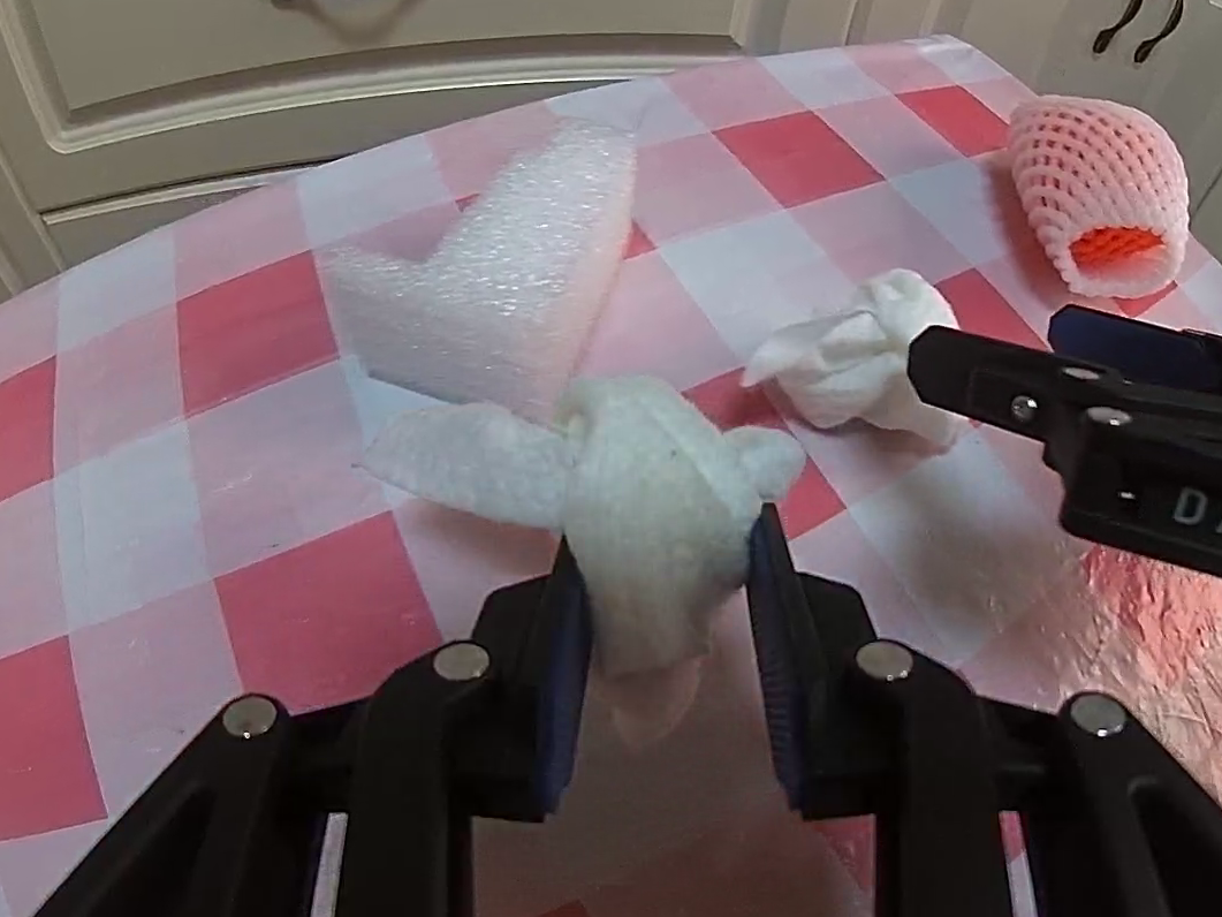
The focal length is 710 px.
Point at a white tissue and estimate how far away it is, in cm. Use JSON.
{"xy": [840, 369], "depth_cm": 18.8}
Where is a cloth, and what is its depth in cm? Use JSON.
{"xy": [104, 514], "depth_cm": 16.3}
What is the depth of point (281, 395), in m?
0.20
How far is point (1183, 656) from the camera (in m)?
0.17
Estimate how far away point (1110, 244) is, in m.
0.23
